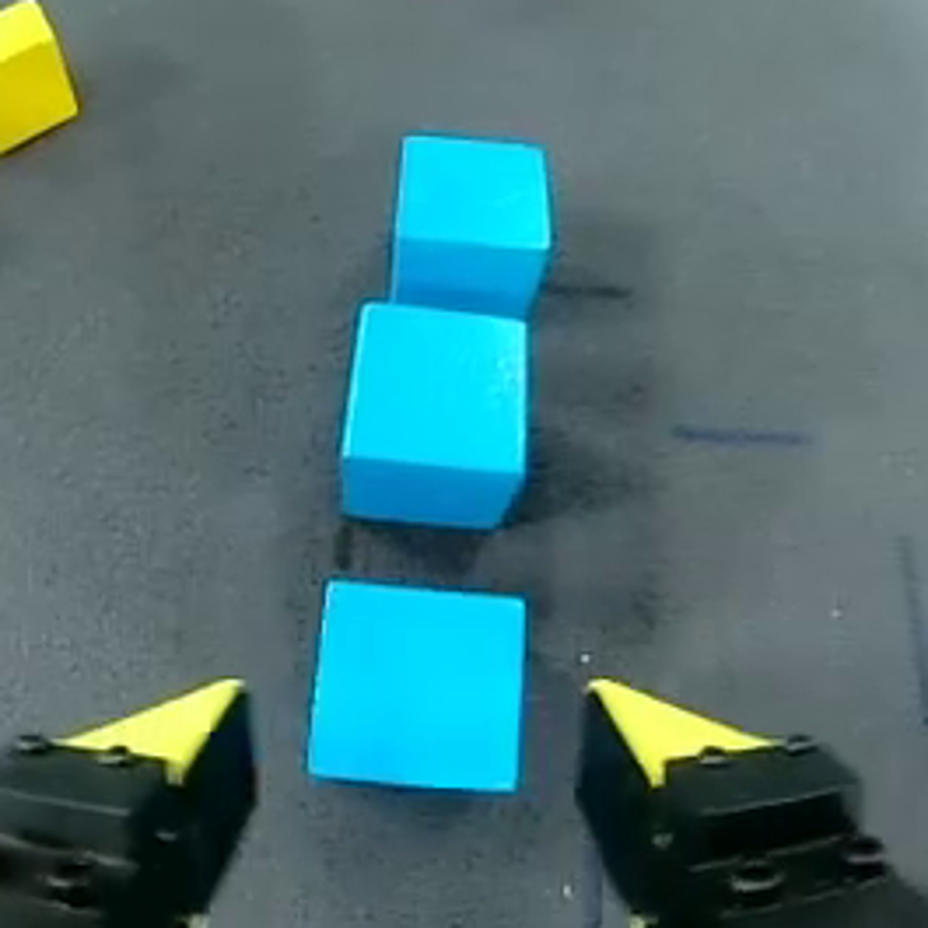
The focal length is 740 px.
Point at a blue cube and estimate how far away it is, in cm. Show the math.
Location: (414, 698)
Edges: (318, 678), (520, 697)
Apparent span = sqrt((520 - 318)^2 + (697 - 678)^2) = 203 px
True span ≈ 2.9 cm
Distance = focal length * true span / apparent span = 740 * 2.9 / 203 = 10.6 cm
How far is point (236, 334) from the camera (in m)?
0.158
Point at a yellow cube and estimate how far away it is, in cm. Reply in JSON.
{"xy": [12, 75], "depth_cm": 16.0}
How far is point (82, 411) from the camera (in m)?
0.146
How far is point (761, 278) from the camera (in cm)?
18.1
